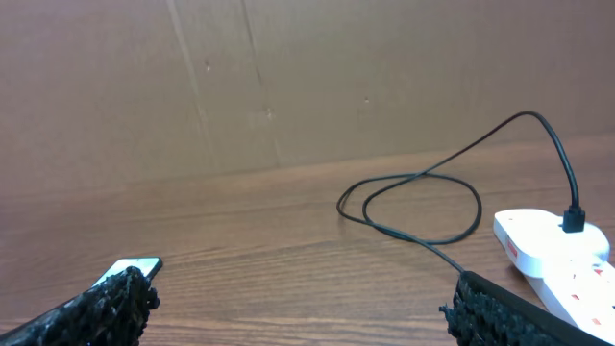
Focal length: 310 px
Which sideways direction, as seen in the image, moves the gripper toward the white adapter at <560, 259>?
right
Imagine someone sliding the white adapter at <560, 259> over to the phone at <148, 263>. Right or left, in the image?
left
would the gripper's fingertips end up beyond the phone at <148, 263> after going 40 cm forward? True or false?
True.
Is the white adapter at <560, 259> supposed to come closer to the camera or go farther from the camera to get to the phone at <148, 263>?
farther
